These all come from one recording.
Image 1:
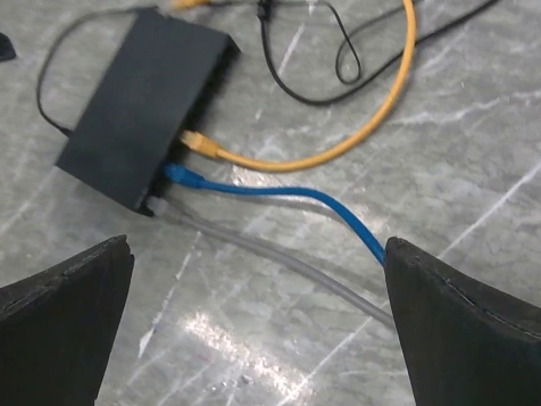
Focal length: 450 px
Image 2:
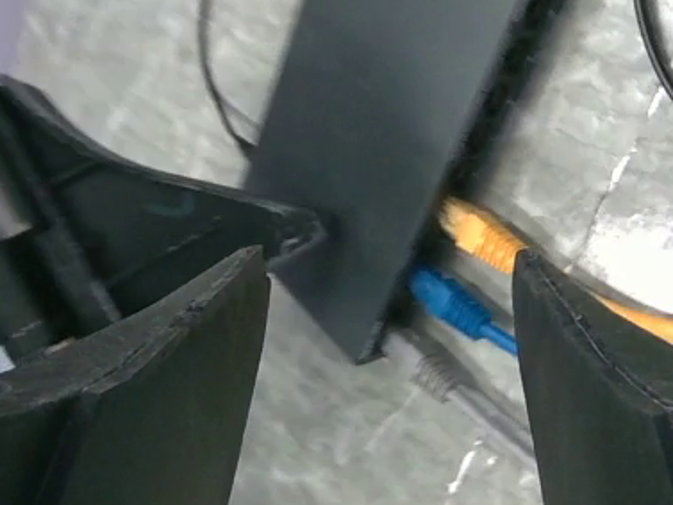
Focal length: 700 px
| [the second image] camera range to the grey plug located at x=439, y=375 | 26 centimetres |
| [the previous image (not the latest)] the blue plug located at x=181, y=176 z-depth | 34 centimetres |
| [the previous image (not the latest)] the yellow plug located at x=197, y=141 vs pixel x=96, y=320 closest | pixel x=96, y=320 |
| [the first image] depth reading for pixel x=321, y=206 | 32 centimetres |
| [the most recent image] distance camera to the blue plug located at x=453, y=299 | 25 centimetres |
